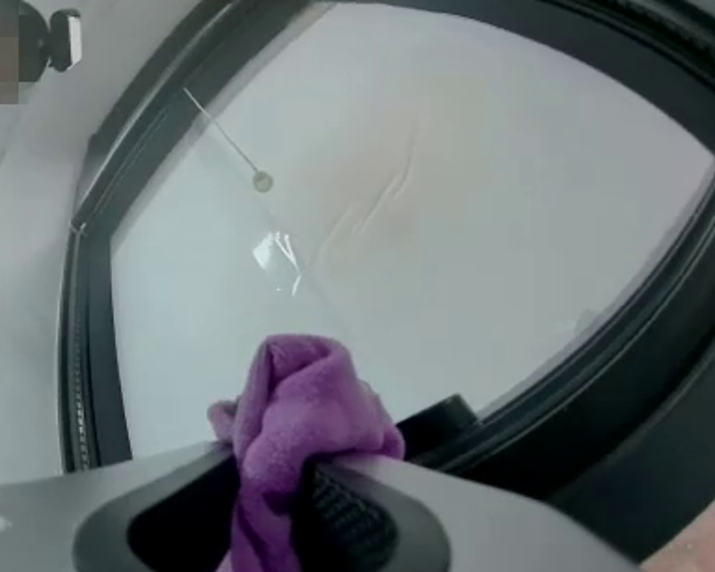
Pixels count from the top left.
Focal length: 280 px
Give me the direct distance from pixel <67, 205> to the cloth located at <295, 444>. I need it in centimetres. 106.9 cm.
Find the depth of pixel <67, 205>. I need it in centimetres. 57.8 cm.
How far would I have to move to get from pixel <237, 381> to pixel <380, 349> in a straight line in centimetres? 17.3 cm.
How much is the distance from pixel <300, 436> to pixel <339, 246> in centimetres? 24.9 cm.
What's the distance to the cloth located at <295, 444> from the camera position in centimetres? 7.9 cm.
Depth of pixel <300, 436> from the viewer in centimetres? 8.0 cm.
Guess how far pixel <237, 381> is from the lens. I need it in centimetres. 29.9 cm.
